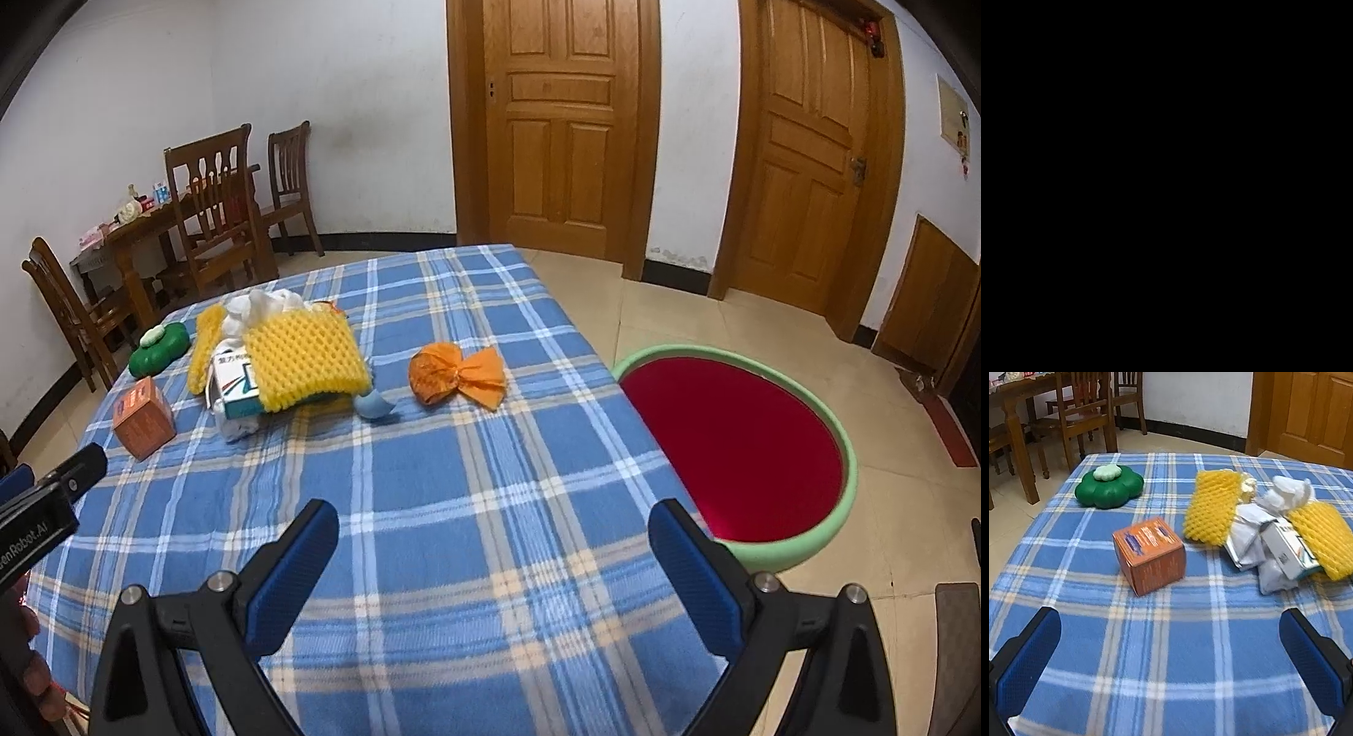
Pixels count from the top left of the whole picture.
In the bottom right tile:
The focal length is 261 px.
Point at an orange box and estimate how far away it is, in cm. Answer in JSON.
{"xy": [1150, 555], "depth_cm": 20.6}
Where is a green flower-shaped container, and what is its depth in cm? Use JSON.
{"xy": [1108, 487], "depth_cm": 32.5}
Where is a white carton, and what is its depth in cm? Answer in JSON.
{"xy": [1290, 553], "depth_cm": 19.7}
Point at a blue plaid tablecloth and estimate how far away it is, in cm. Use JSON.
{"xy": [1175, 669], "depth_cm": 17.2}
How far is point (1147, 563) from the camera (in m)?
0.206
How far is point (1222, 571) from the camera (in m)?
0.246
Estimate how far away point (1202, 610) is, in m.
0.213
